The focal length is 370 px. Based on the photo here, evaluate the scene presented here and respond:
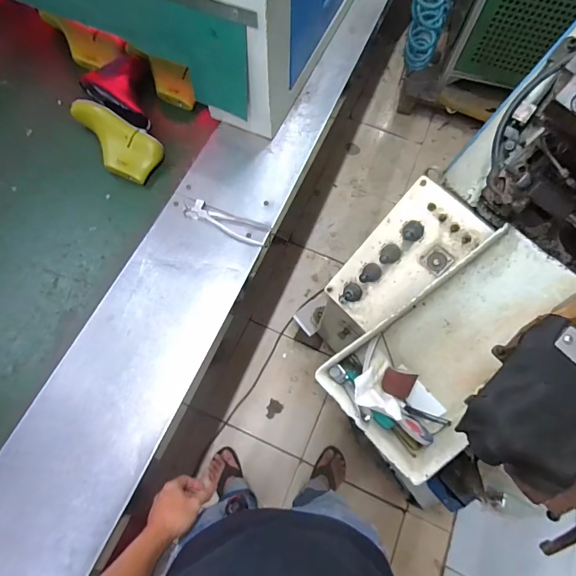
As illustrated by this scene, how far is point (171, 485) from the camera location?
636 millimetres

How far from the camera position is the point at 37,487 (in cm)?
63.0

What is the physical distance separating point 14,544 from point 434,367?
2.613 ft

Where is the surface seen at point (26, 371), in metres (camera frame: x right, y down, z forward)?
(-0.517, 0.164, 0.723)

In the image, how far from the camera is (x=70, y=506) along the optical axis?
612 mm

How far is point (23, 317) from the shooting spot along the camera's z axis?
2.489ft

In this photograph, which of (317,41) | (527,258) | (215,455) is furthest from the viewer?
(215,455)

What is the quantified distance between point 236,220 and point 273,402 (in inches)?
34.10

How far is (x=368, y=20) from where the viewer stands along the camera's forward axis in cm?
119.6

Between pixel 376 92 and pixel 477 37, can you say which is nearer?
pixel 477 37

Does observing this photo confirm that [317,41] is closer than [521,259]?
No

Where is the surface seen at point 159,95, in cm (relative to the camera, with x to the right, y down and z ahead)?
(-33.5, -50.4, 95.6)

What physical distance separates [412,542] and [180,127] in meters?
1.57

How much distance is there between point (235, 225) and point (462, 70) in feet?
5.86

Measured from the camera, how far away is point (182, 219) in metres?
0.78

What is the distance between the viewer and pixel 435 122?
2.04m

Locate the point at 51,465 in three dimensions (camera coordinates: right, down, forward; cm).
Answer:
(-41.4, 31.0, 64.0)

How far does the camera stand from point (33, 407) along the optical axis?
0.67 metres

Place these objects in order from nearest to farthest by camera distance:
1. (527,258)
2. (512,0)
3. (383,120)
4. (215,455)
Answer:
1. (527,258)
2. (215,455)
3. (512,0)
4. (383,120)

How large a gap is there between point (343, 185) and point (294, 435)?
1196 millimetres

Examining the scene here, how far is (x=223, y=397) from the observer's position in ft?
4.62

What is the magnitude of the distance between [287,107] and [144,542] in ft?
2.97
